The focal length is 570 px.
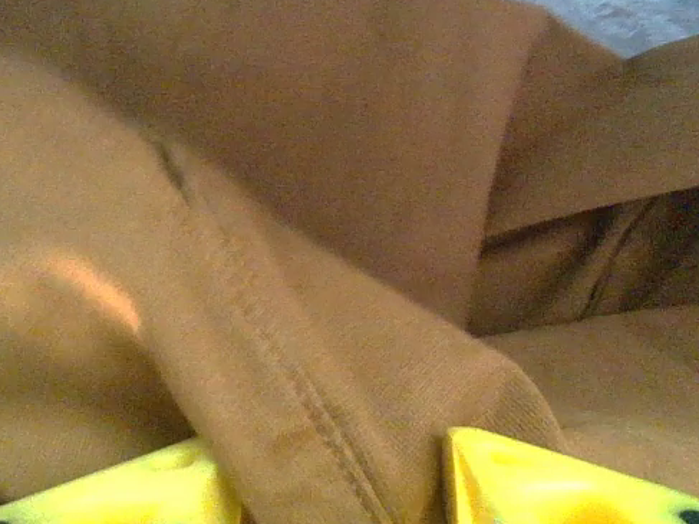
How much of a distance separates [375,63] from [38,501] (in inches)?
6.99

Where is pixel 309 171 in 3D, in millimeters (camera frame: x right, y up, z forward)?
(-14, 31, 191)

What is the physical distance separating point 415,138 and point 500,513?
14.8 centimetres

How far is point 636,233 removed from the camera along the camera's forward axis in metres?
0.216

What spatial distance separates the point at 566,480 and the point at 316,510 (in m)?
0.032

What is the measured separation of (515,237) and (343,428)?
0.477ft

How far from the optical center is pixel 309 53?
0.672ft

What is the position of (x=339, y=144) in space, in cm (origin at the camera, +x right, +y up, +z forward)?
(-0.4, 4.1, 19.5)

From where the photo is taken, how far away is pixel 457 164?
0.192 m

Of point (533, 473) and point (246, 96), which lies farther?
point (246, 96)

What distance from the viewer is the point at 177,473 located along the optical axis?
0.075m

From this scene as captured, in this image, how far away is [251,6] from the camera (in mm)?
217

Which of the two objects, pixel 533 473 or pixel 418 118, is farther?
pixel 418 118

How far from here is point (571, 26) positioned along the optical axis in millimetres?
251

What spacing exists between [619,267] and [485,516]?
6.71 inches

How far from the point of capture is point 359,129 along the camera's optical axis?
0.196 metres

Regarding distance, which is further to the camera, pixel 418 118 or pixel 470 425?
pixel 418 118

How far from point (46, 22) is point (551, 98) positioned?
0.663 feet

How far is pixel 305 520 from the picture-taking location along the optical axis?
7.3cm

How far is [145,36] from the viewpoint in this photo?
209 mm

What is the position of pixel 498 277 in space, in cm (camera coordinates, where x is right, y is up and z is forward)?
(5.3, -0.6, 20.4)
